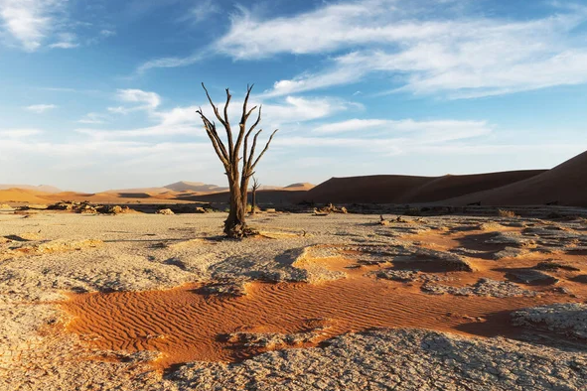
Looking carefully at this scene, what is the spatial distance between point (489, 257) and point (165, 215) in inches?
788

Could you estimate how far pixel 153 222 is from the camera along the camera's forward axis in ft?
61.4

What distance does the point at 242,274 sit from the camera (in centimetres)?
784

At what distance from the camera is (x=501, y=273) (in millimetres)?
8279

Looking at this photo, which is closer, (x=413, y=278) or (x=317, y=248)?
(x=413, y=278)

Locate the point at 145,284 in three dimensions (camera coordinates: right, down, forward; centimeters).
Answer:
(-270, 162, 704)

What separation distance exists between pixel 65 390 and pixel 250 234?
30.6ft

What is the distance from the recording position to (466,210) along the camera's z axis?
2992 centimetres

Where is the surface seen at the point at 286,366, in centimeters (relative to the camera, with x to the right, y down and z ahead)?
(-7, 167, 375)

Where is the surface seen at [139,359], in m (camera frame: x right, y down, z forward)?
(-1.62, 1.73, 4.07)

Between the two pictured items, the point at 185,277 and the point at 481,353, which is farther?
the point at 185,277

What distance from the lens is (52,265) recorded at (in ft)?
26.8

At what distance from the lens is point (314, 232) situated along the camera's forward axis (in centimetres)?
1415

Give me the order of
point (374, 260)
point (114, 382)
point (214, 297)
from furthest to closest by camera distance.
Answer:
1. point (374, 260)
2. point (214, 297)
3. point (114, 382)

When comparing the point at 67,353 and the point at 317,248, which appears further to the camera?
the point at 317,248

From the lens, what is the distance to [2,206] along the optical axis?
3145cm

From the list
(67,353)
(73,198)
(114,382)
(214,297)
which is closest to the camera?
(114,382)

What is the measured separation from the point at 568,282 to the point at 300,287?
5.18m

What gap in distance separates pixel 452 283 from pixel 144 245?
8.08 m

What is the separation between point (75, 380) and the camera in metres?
3.59

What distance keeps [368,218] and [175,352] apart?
18.9 metres

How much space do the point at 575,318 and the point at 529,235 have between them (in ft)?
31.4

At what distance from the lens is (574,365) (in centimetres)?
362
